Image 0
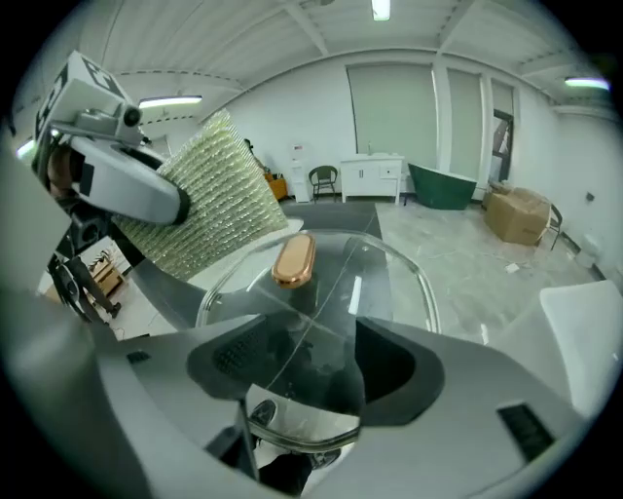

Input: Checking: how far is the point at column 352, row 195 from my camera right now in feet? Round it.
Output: around 8 ft
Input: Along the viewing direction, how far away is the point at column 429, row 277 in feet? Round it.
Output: around 3 ft
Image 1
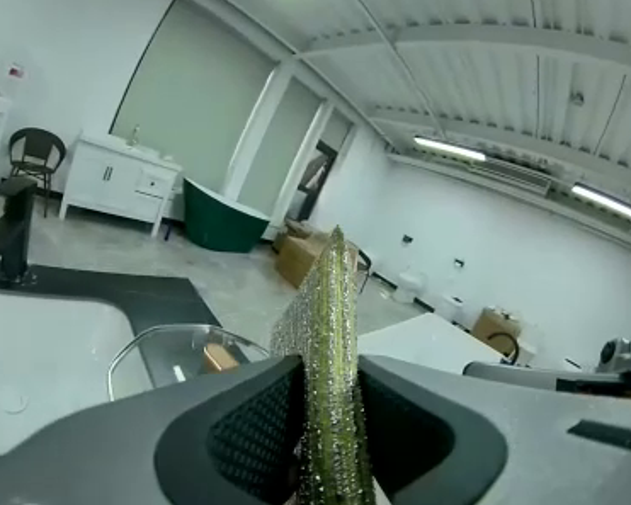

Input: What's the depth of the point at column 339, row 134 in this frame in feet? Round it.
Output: around 15 ft
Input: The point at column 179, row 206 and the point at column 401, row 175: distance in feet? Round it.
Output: around 15 ft
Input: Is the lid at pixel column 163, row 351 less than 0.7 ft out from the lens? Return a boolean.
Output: false
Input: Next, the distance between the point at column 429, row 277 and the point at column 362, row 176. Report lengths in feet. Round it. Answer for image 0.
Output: around 6 ft
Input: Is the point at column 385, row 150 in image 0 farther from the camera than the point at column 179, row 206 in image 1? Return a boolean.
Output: false
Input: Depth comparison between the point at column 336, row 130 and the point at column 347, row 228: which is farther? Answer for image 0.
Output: the point at column 336, row 130
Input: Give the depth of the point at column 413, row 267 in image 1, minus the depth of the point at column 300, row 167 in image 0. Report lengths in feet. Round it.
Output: 7 ft
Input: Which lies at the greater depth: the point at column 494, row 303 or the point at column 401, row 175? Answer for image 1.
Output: the point at column 401, row 175
